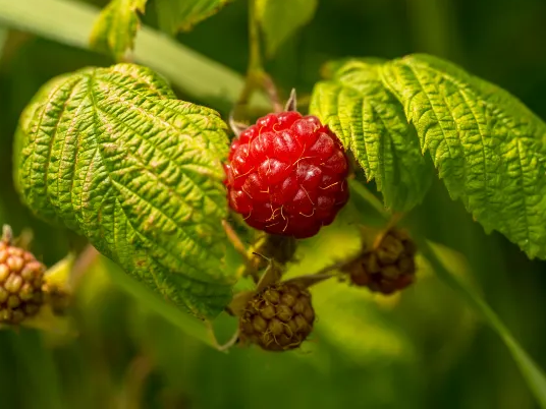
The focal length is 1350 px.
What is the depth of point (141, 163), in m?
0.167
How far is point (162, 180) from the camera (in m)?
0.165
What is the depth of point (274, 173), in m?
0.171
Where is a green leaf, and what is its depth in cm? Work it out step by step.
Pixel: (132, 178)
Opposite edges: (51, 82), (230, 296)
Apparent span = √((230 − 51)² + (296 − 82)²) = 279 px
Actual span ≈ 3.4 cm
Distance = focal length × actual span ÷ apparent span = 1350 × 3.4 ÷ 279 = 16.5 cm
